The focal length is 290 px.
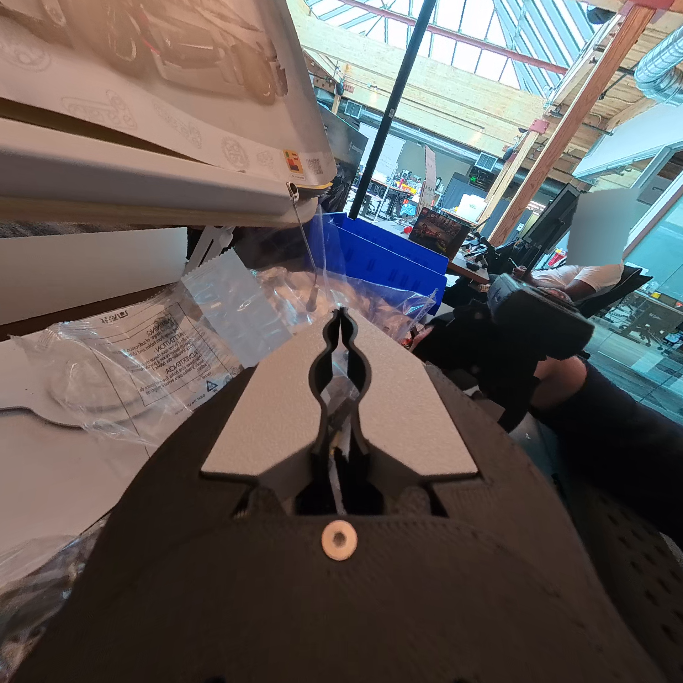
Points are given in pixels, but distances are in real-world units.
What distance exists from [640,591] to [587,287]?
183.9 cm

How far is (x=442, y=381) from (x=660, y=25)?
513.0 centimetres

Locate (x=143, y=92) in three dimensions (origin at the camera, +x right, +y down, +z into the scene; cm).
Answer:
(-8.8, -11.0, 12.7)

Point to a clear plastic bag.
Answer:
(258,318)

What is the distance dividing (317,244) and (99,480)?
0.868 ft

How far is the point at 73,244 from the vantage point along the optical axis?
0.369 metres

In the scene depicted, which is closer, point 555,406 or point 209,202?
point 209,202

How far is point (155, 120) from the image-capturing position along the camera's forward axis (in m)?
0.129

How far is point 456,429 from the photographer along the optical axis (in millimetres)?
73

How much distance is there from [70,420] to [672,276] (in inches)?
203.90

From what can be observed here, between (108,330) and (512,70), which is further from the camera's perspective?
(512,70)

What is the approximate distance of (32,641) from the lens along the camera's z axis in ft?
0.343

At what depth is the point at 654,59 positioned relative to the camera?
8.788 feet

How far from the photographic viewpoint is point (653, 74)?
2.781 metres

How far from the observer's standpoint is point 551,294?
0.161m

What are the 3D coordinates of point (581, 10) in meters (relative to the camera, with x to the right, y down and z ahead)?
(2.943, -4.064, 3.514)

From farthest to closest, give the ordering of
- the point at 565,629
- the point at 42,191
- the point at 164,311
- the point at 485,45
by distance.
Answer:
the point at 485,45, the point at 164,311, the point at 42,191, the point at 565,629

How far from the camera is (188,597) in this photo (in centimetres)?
4.3
